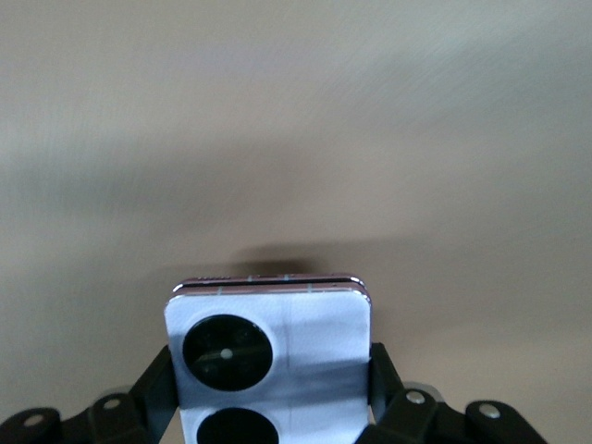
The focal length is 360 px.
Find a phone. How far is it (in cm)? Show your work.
Location: (270, 351)
Endpoints: (173, 358), (368, 358)
Apparent size = 368 − 173 = 195 px
True size ≈ 7.0 cm
Distance from the camera = focal length × true size ÷ apparent size = 360 × 7.0 ÷ 195 = 12.9 cm
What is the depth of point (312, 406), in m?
0.133
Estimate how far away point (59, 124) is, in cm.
15.0
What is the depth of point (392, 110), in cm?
15.3
